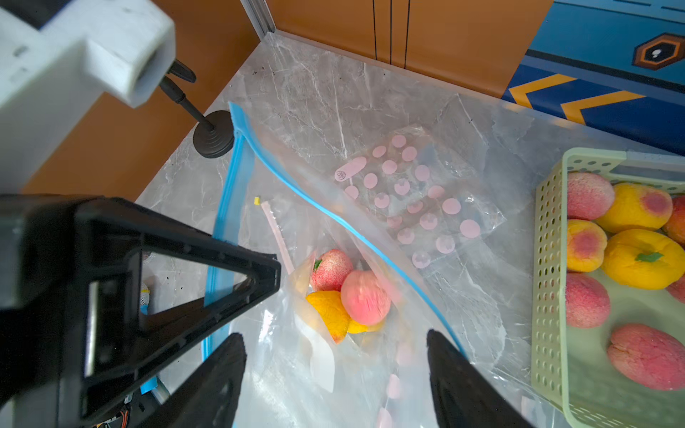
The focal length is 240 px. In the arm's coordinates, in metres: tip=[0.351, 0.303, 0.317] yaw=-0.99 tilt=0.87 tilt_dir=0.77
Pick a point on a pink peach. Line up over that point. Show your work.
Pink peach: pixel (588, 304)
Going straight down, the gripper lands at: (373, 324)
Error right in the picture ~ 0.238 m
Error up in the picture ~ 0.023 m
Picture right, in the arm's axes = (cos(yaw), sin(yaw)) = (cos(-0.99), sin(-0.99)) = (0.549, -0.836)
Picture up, in the arm's axes = (-sin(yaw), cos(yaw)) = (0.836, 0.549)
Move = error right * picture right + error up * picture up = 0.238 * (0.549, -0.836) + 0.023 * (0.836, 0.549) = (0.150, -0.186) m
Goal = tip + move = (0.351, 0.303) + (0.150, -0.186) = (0.501, 0.117) m
Distance to move = sqrt(0.150**2 + (-0.186)**2) = 0.239 m
Lined up to begin with (within 0.02 m)? 0.239 >= 0.02, so no
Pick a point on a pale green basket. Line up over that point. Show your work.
Pale green basket: pixel (598, 398)
Going straight down, the gripper lands at: (373, 324)
Error right in the picture ~ 0.255 m
Error up in the picture ~ -0.073 m
Picture right, in the arm's axes = (cos(yaw), sin(yaw)) = (cos(-0.99), sin(-0.99)) = (0.549, -0.836)
Picture up, in the arm's axes = (-sin(yaw), cos(yaw)) = (0.836, 0.549)
Move = error right * picture right + error up * picture up = 0.255 * (0.549, -0.836) + (-0.073) * (0.836, 0.549) = (0.079, -0.253) m
Goal = tip + move = (0.351, 0.303) + (0.079, -0.253) = (0.430, 0.050) m
Distance to move = sqrt(0.079**2 + (-0.253)**2) = 0.265 m
Lined up to begin with (within 0.02 m)? 0.265 >= 0.02, so no
